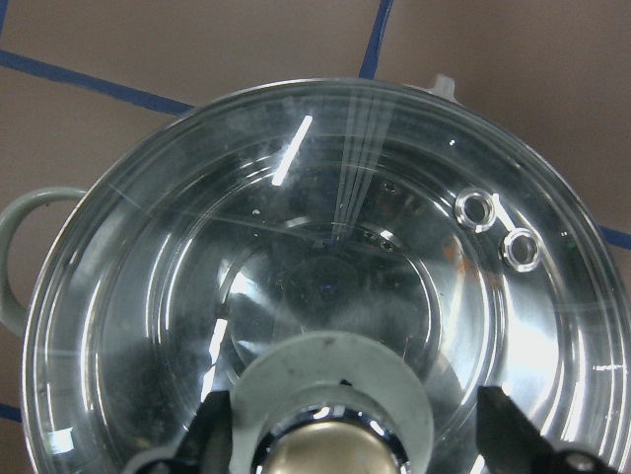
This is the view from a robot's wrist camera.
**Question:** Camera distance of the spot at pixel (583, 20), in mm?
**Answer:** 295 millimeters.

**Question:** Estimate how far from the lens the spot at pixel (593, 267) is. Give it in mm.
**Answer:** 181 millimeters.

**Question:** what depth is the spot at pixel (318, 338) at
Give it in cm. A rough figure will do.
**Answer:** 15 centimeters.

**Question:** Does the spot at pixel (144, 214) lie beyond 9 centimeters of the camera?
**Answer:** Yes.

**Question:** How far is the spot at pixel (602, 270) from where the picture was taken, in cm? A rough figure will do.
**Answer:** 18 centimeters.

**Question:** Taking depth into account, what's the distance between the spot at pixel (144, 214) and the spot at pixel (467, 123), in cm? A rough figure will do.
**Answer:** 14 centimeters.

